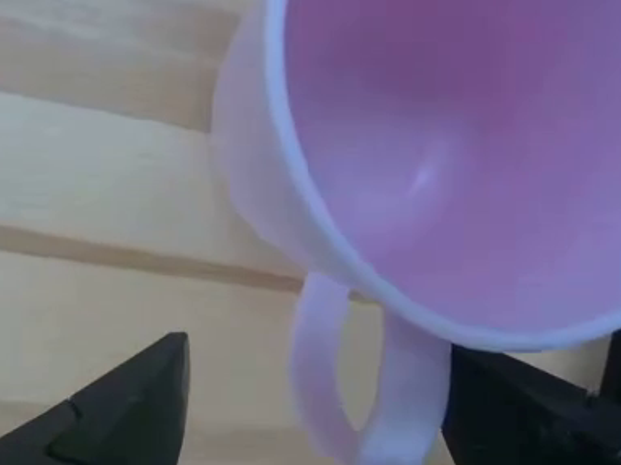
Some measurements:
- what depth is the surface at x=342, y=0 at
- 157 millimeters
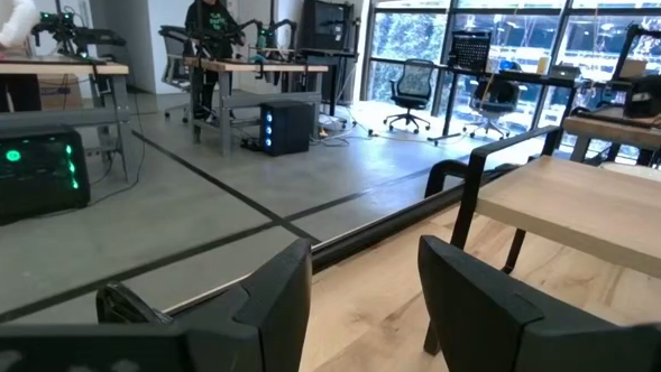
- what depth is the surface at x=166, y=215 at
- 2245 millimeters
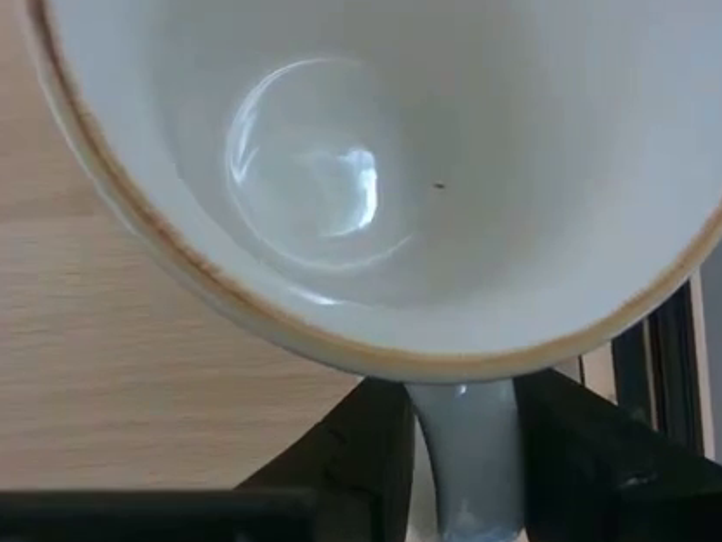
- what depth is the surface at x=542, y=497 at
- 80 millimeters
